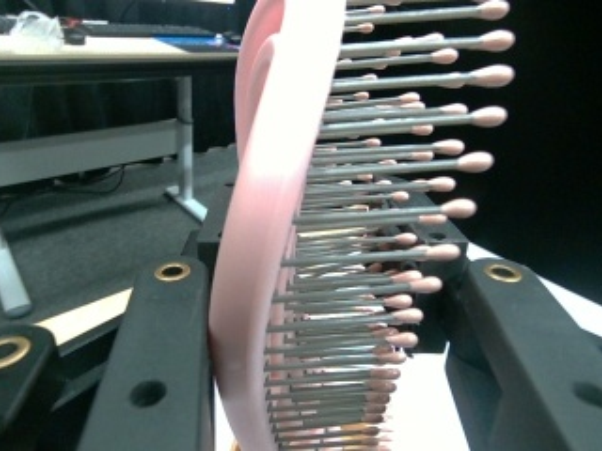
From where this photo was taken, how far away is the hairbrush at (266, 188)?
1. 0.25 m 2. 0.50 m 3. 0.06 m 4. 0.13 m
3
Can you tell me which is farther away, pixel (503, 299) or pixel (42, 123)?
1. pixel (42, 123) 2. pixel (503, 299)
1
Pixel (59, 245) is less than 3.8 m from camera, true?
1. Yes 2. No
1
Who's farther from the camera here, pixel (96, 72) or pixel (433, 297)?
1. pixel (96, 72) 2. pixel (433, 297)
1
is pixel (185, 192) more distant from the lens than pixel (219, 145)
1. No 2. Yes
1
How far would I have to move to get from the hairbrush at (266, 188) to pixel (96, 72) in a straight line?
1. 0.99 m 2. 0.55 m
1
